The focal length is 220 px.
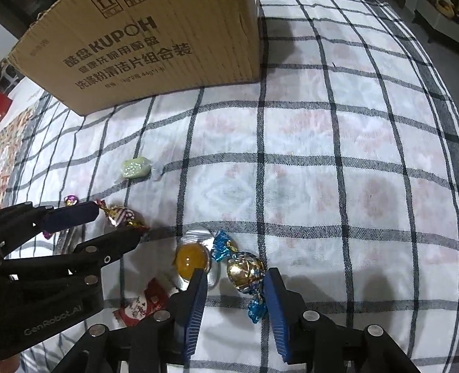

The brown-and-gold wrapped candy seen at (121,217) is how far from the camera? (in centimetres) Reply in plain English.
Depth: 16.4 cm.
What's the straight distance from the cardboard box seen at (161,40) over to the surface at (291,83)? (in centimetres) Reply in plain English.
I'd say 11.9 cm.
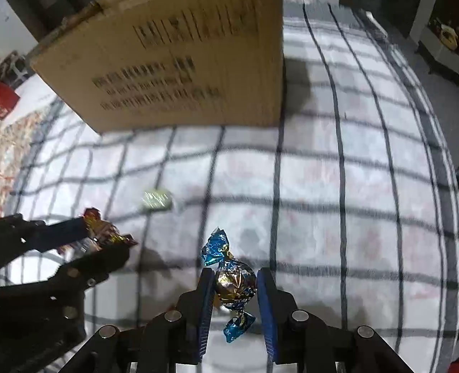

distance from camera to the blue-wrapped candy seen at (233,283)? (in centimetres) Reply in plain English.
Maybe 10.7 cm.
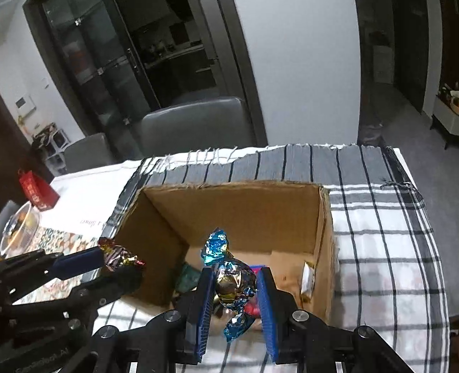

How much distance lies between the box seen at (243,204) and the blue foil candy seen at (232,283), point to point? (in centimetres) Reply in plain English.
About 15.7 cm.
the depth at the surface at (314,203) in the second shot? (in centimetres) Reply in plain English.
18.1 cm, roughly.
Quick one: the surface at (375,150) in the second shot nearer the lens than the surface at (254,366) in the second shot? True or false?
false
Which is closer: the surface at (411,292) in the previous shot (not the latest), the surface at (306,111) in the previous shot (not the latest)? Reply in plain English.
Looks like the surface at (411,292) in the previous shot (not the latest).
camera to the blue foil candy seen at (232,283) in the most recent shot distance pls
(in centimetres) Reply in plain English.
It's about 10.7 cm away.
